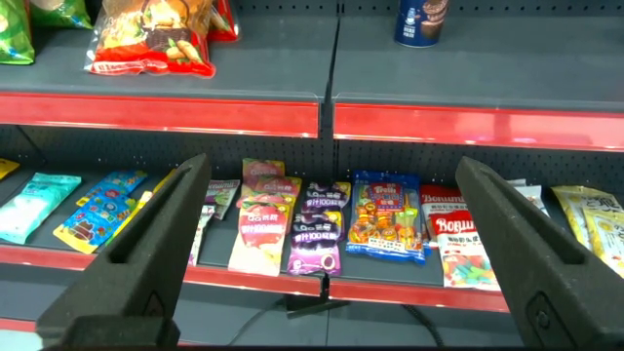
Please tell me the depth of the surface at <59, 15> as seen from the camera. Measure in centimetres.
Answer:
54.5
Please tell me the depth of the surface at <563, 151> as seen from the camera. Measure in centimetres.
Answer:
75.6
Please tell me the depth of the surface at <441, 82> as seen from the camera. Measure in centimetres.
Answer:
38.6
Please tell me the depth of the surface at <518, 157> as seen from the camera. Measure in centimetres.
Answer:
78.2
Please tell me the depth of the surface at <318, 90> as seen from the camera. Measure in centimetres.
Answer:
37.8
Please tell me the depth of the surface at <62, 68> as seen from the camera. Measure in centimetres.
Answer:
45.6
